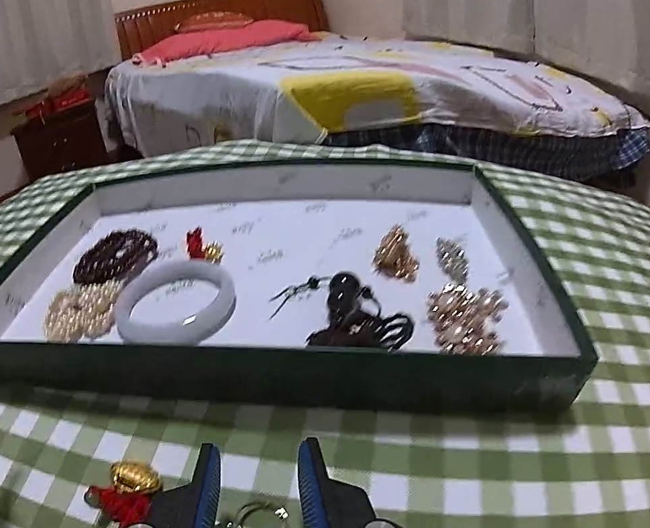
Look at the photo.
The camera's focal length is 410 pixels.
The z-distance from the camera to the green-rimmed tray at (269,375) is 6 inches.
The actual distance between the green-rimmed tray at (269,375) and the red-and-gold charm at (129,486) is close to 3 inches.
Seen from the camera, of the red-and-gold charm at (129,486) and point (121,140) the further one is point (121,140).
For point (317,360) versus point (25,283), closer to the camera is point (317,360).
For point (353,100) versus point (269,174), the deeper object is point (353,100).
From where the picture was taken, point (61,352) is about 6 inches away.
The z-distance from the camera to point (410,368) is 6 inches.
